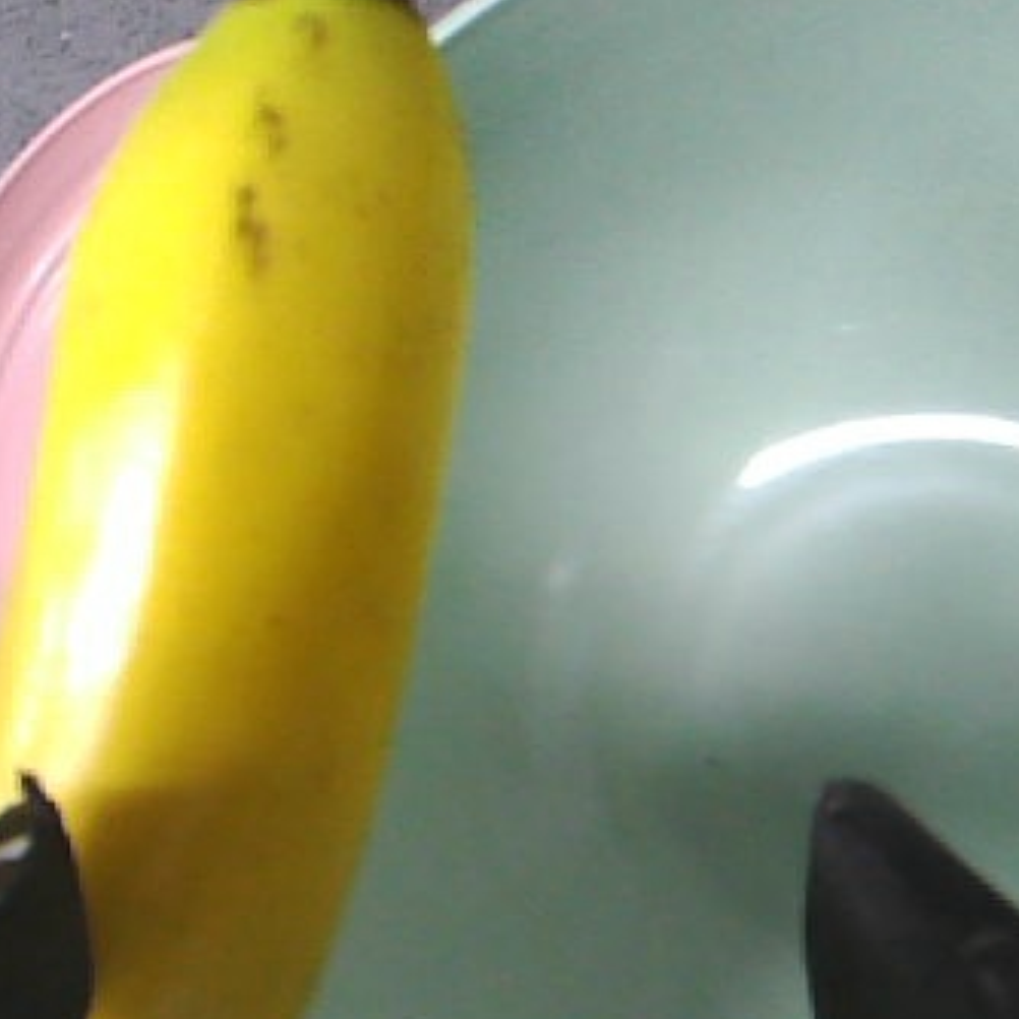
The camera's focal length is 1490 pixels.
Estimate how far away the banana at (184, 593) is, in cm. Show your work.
Actual span ≈ 3.5 cm
Edge pixels: (20, 549), (408, 655)
Span in the image = √((408 - 20)² + (655 - 549)²) = 402 px
Distance = focal length × actual span / span in the image = 1490 × 3.5 / 402 = 13.0 cm
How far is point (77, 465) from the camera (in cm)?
12.4
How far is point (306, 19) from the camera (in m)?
0.129
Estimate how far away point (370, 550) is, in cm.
12.6
